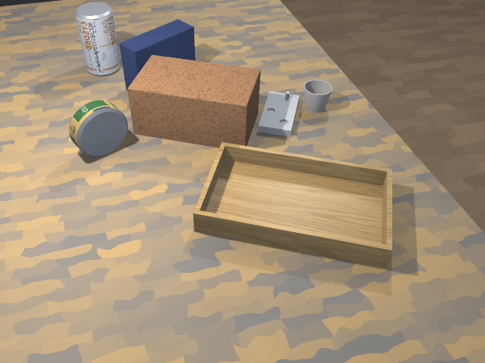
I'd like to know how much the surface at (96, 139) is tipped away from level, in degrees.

90

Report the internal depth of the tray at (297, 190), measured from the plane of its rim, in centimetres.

2.9

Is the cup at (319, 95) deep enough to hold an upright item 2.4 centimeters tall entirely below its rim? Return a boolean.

true

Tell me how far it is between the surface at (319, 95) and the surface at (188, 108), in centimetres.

23.2

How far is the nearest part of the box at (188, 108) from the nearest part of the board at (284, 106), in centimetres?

0.9

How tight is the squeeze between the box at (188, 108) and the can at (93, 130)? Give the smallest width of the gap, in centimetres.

1.7

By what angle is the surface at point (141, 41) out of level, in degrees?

0

